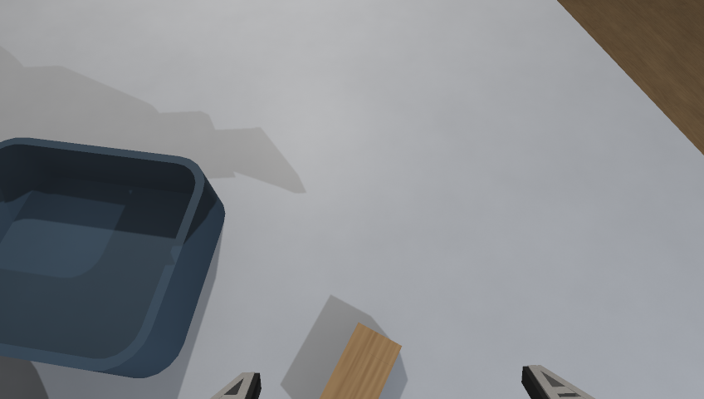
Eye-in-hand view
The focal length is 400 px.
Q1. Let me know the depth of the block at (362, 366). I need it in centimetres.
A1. 21.5 cm

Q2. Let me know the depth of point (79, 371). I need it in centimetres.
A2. 22.9 cm

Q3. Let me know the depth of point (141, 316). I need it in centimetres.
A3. 24.0 cm

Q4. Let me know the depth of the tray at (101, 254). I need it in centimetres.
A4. 25.9 cm

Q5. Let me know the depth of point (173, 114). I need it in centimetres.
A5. 31.8 cm

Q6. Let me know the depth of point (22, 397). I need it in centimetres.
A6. 22.3 cm

